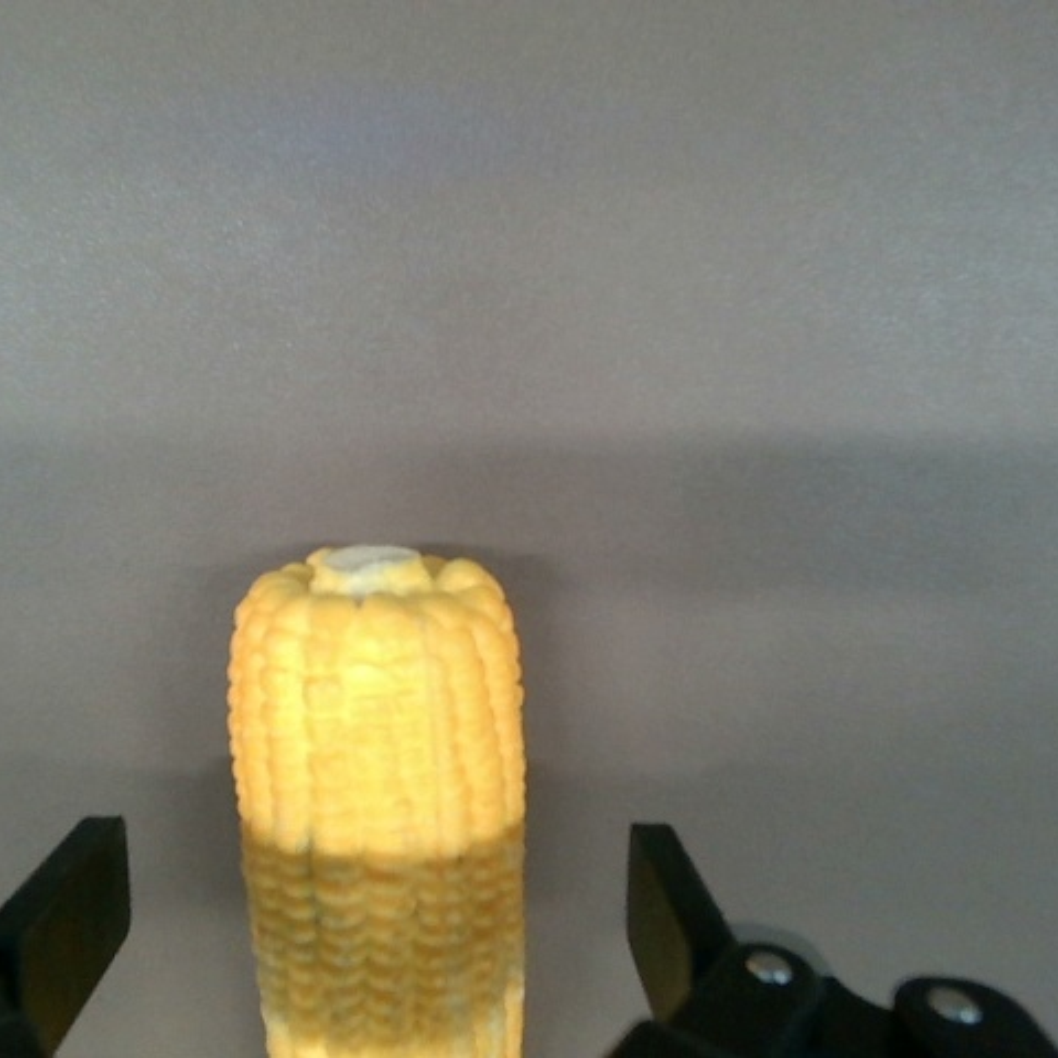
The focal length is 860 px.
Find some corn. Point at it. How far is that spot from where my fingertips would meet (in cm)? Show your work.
Where the fingertips would meet: pixel (385, 843), depth ~ 16.4 cm
Corn: pixel (375, 655), depth ~ 12.9 cm
Forward = object depth - fingertip depth = 12.9 - 16.4 = -3.5 cm
Right of the fingertips ~ 0.1 cm
Down from the fingertips ~ -4.1 cm
Distance = sqrt(forward**2 + right**2 + down**2) = sqrt((-3.5)**2 + 0.1**2 + (-4.1)**2) = 5.4 cm
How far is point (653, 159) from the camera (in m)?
0.16
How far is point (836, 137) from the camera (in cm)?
15.6
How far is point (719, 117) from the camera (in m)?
0.16
